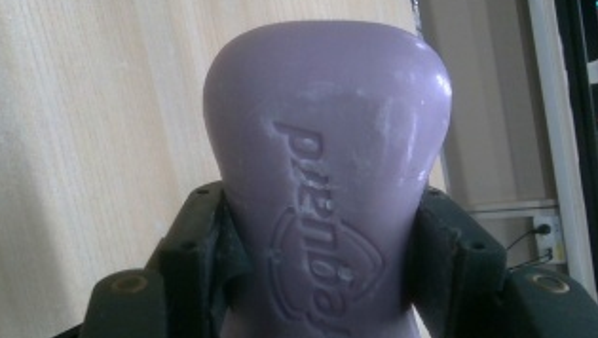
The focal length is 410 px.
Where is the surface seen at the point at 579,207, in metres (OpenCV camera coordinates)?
(0.774, 0.109, 1.174)

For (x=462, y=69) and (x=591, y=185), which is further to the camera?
(x=462, y=69)

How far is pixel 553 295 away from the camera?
0.06 metres

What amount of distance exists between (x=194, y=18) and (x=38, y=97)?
0.311 ft

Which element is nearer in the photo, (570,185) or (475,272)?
(475,272)

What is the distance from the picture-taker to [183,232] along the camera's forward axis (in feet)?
0.23

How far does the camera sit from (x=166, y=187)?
18.3 centimetres

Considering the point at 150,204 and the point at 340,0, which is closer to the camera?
the point at 150,204

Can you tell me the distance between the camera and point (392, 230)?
72mm

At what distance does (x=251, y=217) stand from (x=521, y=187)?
4.937ft

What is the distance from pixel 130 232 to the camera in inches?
6.52

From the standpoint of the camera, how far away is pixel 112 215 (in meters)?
0.16

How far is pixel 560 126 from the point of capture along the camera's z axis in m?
1.22

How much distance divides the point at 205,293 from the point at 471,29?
169.1cm

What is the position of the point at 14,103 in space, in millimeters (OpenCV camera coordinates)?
(-97, -22, 135)

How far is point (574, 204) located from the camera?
3.869 ft

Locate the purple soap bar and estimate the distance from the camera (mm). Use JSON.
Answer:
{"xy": [325, 213], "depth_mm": 69}
